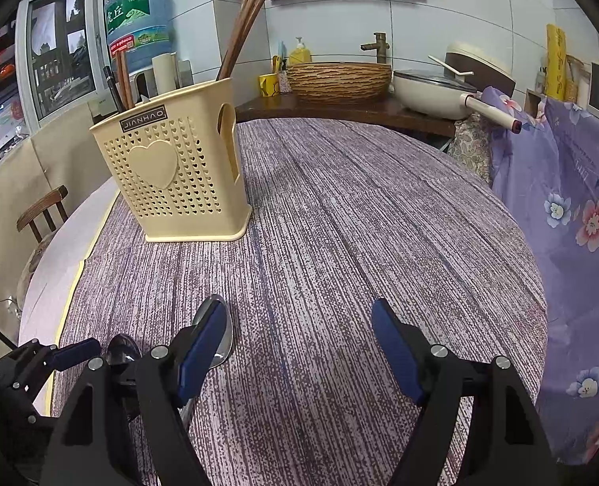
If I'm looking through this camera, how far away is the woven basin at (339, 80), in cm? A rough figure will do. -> 60 cm
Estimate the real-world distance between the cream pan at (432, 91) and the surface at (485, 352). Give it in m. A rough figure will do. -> 0.65 m
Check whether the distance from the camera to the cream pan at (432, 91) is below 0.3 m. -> no
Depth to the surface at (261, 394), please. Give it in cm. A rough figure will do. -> 13 cm
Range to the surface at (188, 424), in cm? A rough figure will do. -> 12 cm
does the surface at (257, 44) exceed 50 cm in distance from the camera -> yes
